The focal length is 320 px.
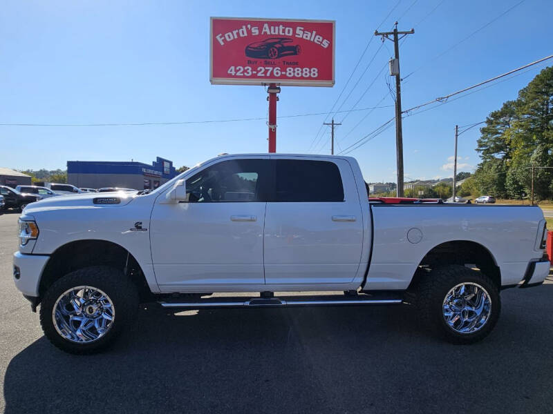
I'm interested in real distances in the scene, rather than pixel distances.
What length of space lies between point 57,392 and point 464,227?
4.21 m

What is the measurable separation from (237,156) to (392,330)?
283 centimetres

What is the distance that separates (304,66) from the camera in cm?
1294

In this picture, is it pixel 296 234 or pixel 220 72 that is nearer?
pixel 296 234

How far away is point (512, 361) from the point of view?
3115mm

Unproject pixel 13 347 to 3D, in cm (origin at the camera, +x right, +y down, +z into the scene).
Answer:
(-274, 147, 328)

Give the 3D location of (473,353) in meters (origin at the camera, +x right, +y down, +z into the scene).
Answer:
(2.07, 1.54, 3.30)

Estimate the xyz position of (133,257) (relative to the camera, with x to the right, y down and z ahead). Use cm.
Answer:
(-156, 56, 345)

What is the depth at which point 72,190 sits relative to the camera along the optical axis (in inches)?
1000

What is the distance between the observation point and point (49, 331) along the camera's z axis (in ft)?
10.2

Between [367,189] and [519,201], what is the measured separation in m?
67.8

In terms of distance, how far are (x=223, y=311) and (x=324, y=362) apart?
1.87m

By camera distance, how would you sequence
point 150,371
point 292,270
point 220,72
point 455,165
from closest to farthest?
point 150,371, point 292,270, point 220,72, point 455,165

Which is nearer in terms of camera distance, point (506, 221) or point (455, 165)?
point (506, 221)

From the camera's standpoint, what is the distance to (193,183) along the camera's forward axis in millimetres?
3535

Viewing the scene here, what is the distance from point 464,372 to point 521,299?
9.92 ft

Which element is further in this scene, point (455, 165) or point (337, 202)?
point (455, 165)

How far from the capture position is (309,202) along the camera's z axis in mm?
3482

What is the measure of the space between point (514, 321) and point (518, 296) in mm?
1404

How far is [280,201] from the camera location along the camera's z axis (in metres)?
3.47

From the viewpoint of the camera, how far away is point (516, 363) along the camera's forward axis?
3090mm

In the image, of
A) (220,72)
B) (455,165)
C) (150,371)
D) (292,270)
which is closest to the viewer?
(150,371)

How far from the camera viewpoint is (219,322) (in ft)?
13.3
